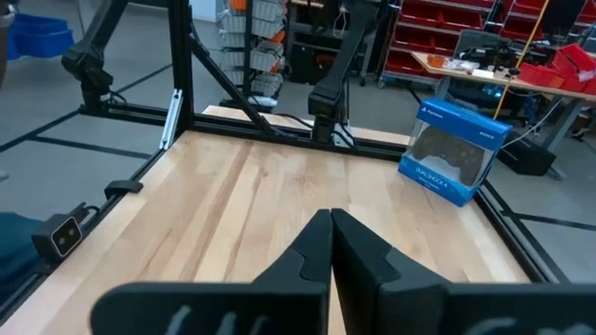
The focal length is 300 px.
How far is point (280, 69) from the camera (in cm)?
336.6
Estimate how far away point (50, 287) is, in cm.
38.0
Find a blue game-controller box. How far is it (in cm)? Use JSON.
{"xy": [453, 154], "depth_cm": 64.1}
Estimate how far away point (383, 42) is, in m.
4.077
